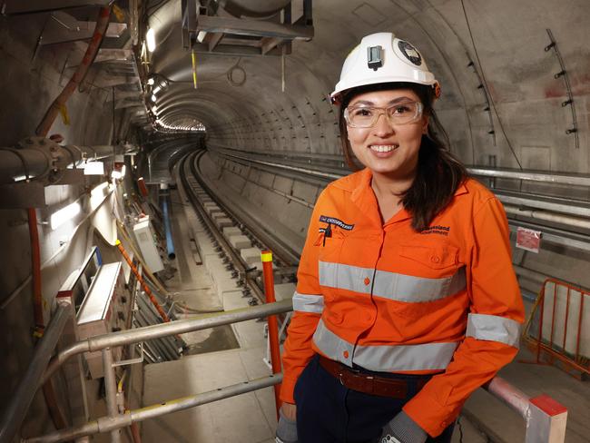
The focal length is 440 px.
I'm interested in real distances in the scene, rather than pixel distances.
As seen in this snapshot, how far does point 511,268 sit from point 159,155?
125ft

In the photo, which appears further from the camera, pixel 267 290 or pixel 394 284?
pixel 267 290

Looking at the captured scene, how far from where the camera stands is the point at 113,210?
844 centimetres

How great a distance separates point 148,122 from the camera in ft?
51.5

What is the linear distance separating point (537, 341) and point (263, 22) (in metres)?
4.66

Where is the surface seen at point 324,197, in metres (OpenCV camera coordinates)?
(0.14, -0.12, 2.15)

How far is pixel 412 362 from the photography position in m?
1.71

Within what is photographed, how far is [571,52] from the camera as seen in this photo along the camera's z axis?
4.36 meters

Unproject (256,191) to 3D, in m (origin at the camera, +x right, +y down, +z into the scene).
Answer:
(-1.65, -1.30, 18.70)

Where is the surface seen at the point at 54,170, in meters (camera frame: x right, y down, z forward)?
(-1.43, -0.31, 2.61)

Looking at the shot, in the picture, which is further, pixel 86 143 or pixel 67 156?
pixel 86 143

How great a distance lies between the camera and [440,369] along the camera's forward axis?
5.58 ft

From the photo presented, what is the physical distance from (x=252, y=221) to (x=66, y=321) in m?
12.7

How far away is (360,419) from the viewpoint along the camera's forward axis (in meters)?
1.81

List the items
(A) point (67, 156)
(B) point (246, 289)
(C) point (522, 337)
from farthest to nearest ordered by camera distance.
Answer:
(B) point (246, 289)
(C) point (522, 337)
(A) point (67, 156)

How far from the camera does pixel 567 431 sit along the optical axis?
12.1ft

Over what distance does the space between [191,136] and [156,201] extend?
80.4 feet

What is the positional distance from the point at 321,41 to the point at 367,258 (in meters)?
7.19

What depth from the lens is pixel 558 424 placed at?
134cm

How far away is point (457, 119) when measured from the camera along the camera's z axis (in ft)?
21.4

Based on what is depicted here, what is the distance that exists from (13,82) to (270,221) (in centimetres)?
1228

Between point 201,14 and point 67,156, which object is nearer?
point 67,156

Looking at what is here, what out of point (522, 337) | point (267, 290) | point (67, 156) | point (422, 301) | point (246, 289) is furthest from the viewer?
point (246, 289)
